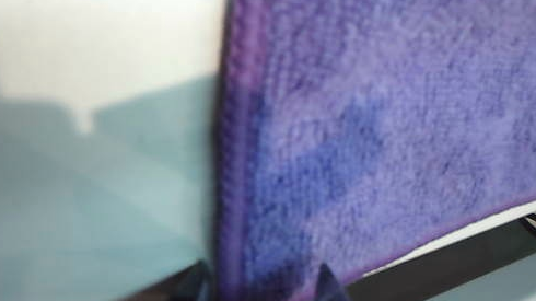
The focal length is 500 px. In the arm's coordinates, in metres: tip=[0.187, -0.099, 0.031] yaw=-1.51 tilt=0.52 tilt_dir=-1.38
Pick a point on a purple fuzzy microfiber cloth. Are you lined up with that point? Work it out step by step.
Purple fuzzy microfiber cloth: pixel (438, 55)
Going straight down, the gripper lands at: (241, 247)
Offset right in the picture ≈ 0.046 m
Offset up in the picture ≈ 0.035 m
Picture right, in the arm's axes = (cos(yaw), sin(yaw)) = (cos(-1.51), sin(-1.51)) = (0.061, -0.998)
Picture up, in the arm's axes = (-sin(yaw), cos(yaw)) = (0.998, 0.061)
Move = offset right * picture right + offset up * picture up = 0.046 * (0.061, -0.998) + 0.035 * (0.998, 0.061) = (0.038, -0.044) m
Goal = tip + move = (0.187, -0.099) + (0.038, -0.044) = (0.225, -0.143) m
Length of the move = sqrt(0.038^2 + (-0.044)^2) = 0.058 m
Lined up (within 0.02 m)? 0.058 >= 0.02, so no
